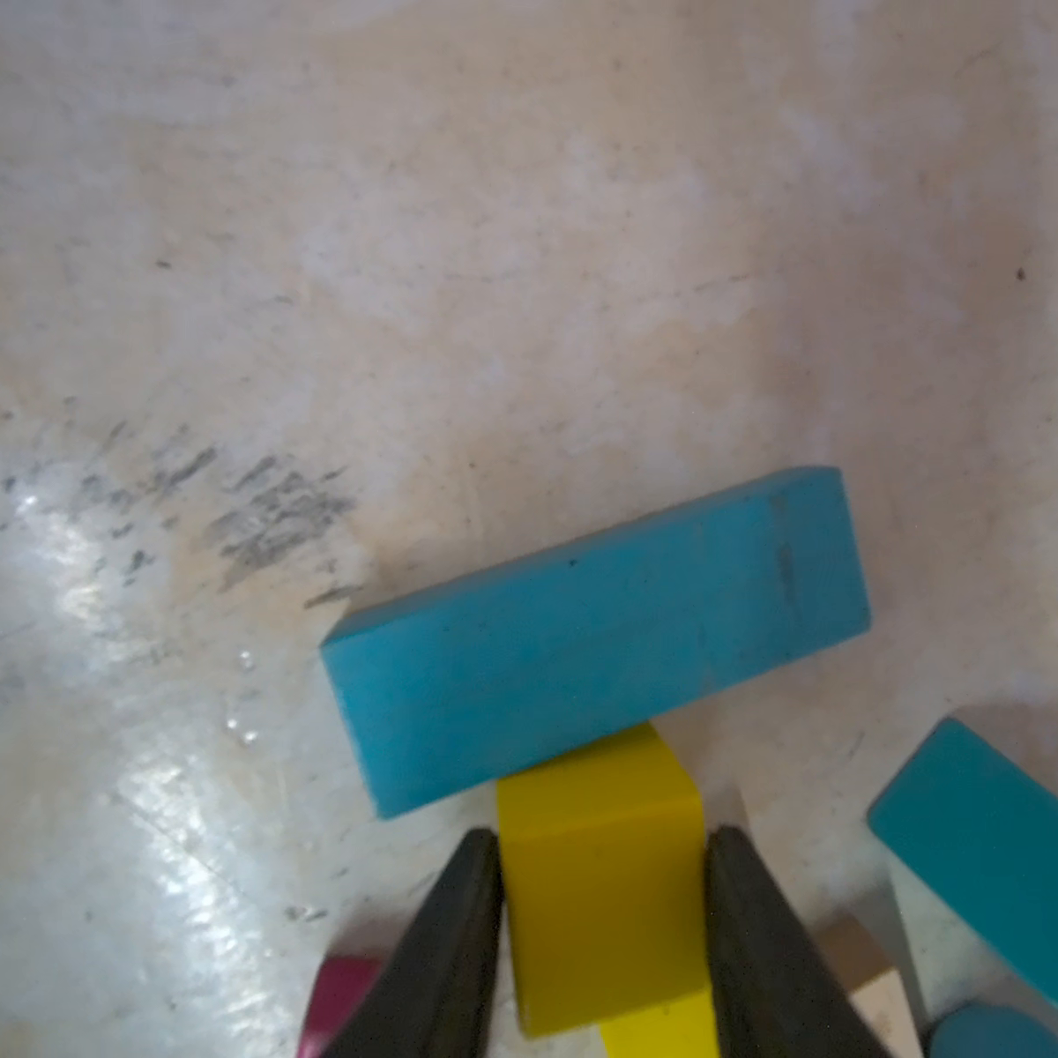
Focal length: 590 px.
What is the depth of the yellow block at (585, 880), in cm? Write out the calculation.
Actual span ≈ 2.8 cm
Edge pixels: (505, 889), (703, 867)
Span in the image = sqrt((703 - 505)^2 + (889 - 867)^2) = 199 px
Depth = focal length * actual span / span in the image = 590 * 2.8 / 199 = 8.3 cm
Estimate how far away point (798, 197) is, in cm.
11.2
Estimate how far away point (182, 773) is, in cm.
9.8
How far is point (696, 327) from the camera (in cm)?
11.0
